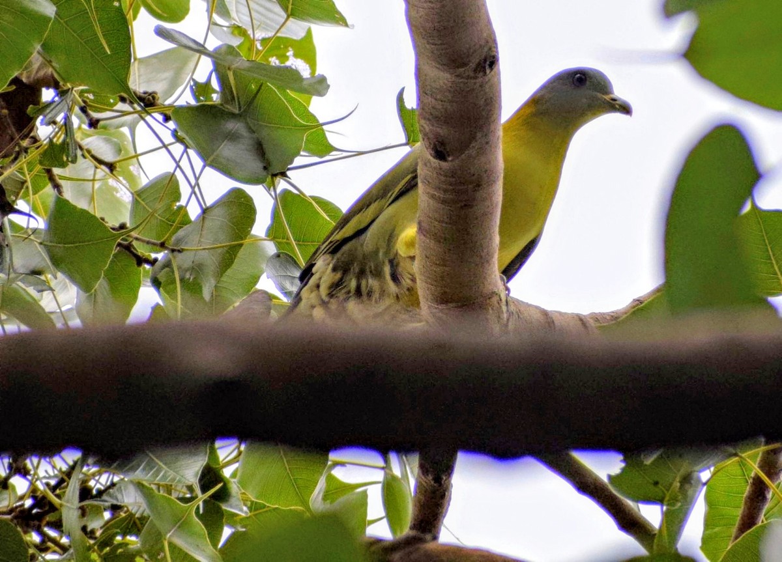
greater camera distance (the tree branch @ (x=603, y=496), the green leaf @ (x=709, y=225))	the tree branch
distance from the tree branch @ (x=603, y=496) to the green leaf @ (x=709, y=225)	0.27 meters
